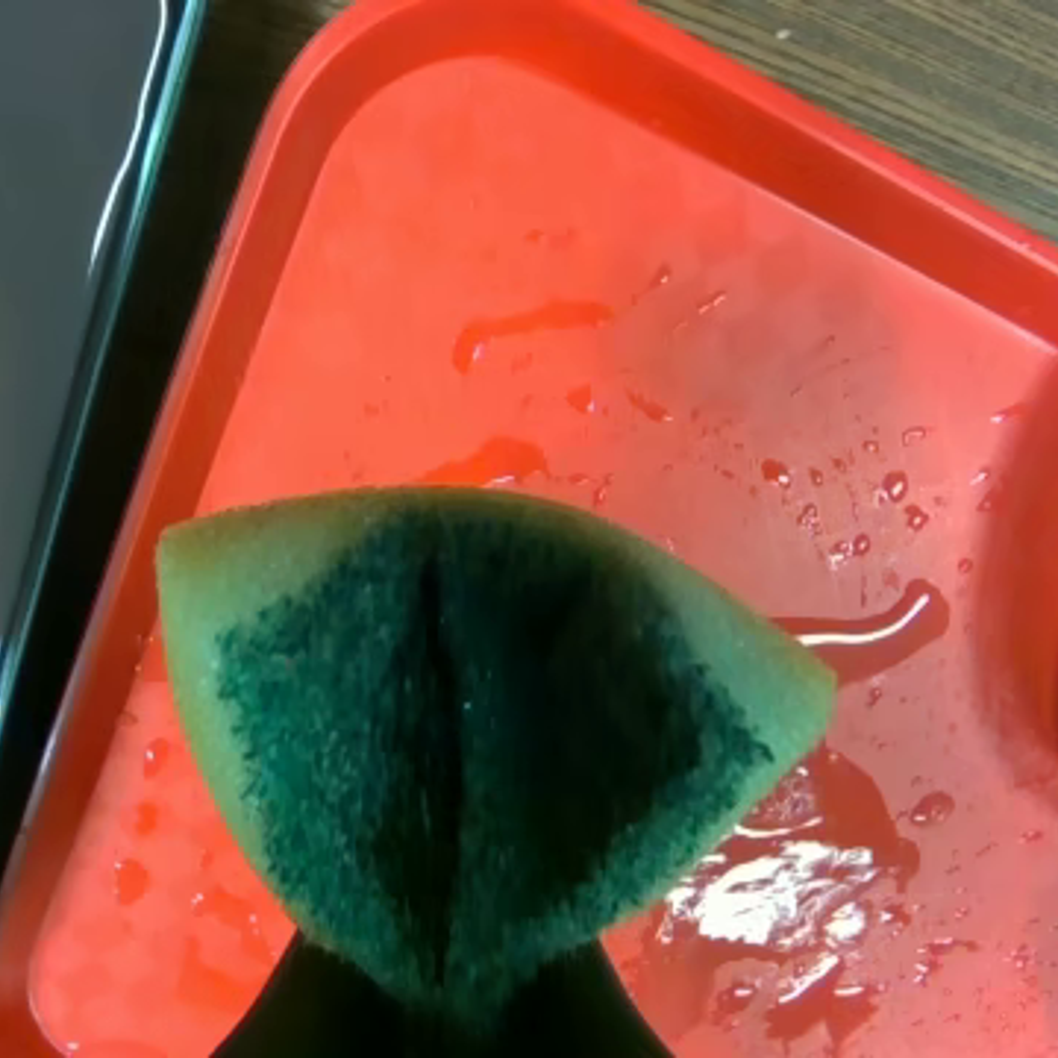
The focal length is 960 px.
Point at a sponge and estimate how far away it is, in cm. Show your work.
Pixel: (492, 706)
Edge pixels: (258, 869), (603, 524)
Span in pixels = sqrt((603 - 258)^2 + (869 - 524)^2) = 488 px
Physical span: about 3.7 cm
Distance from the camera = focal length * physical span / span in pixels = 960 * 3.7 / 488 = 7.3 cm
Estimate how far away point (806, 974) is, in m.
0.29
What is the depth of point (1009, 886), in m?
0.29
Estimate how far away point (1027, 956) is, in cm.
30.7
